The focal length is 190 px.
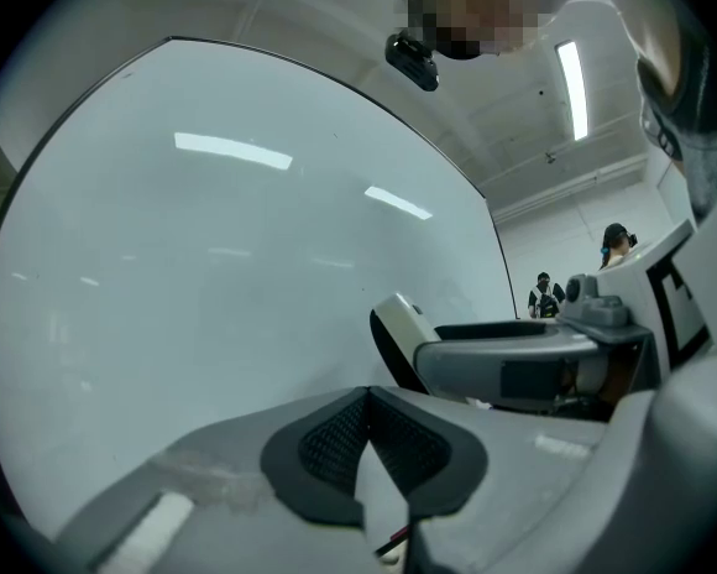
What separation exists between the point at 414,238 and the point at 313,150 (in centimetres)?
19.9

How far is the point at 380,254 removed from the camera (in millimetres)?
240

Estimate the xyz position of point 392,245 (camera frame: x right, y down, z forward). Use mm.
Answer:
(48, -59, 257)

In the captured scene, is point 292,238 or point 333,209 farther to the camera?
point 333,209

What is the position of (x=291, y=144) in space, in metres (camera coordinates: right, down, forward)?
(-0.086, -0.182, 0.196)

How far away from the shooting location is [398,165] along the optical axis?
0.317m

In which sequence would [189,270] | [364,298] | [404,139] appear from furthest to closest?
[404,139]
[364,298]
[189,270]

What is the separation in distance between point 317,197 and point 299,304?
12.7 centimetres

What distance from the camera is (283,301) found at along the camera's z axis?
16.3 cm

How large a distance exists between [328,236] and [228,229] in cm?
10.2

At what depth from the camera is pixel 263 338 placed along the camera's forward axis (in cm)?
14.7

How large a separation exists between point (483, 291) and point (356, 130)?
1.478 feet

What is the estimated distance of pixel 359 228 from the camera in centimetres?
22.9

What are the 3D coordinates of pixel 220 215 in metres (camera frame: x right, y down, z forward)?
(-0.126, -0.065, 0.142)

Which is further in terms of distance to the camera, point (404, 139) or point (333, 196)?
point (404, 139)

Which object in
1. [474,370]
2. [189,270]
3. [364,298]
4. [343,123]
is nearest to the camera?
[474,370]

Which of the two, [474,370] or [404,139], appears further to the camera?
[404,139]

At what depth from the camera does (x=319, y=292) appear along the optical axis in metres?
0.185

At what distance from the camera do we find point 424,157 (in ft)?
1.301

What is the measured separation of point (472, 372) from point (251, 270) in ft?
0.580

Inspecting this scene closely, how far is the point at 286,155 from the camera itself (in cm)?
19.0

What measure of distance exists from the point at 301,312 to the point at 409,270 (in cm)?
16.9

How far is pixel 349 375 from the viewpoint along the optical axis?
18.3 centimetres
